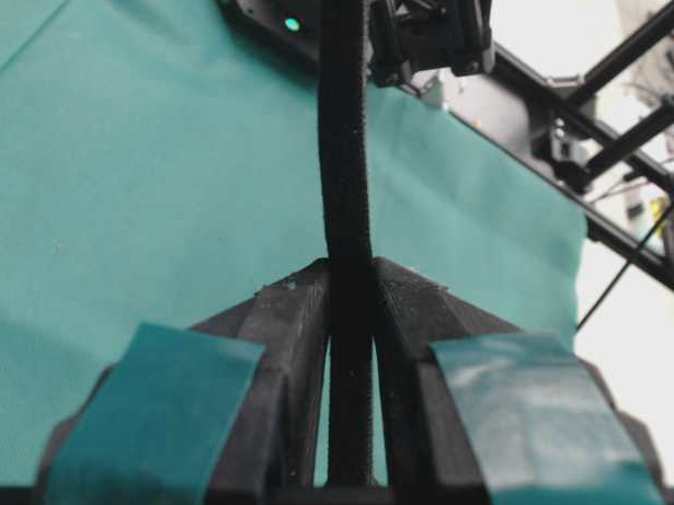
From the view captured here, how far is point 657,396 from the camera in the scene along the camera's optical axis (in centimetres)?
104.9

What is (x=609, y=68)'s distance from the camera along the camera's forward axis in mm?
925

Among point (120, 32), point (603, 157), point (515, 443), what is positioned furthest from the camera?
point (603, 157)

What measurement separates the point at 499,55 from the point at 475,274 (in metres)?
0.437

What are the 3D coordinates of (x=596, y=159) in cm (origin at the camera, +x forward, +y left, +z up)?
(87.8, -32.7, 11.7)

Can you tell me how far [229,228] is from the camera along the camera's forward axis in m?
0.461

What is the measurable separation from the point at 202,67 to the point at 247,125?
58 mm

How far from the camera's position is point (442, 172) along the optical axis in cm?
66.0

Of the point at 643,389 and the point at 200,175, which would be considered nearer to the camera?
the point at 200,175

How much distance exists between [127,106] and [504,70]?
0.609 meters

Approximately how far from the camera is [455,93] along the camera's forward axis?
0.791m

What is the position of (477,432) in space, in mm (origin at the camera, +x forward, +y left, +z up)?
(70, -14, -18)

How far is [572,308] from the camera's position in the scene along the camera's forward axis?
661mm

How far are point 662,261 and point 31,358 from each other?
73.7cm

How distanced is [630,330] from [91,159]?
84.3 centimetres

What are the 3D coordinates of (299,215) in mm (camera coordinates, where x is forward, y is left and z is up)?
(508, 27, 27)

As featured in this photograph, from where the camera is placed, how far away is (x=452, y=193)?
2.132 feet

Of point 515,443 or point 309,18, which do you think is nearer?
point 515,443

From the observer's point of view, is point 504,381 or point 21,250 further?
point 21,250

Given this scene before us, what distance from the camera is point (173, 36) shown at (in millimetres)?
532

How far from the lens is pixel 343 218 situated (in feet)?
0.492

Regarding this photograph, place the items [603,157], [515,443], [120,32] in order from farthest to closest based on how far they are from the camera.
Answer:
[603,157] → [120,32] → [515,443]

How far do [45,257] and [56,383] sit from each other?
0.238ft
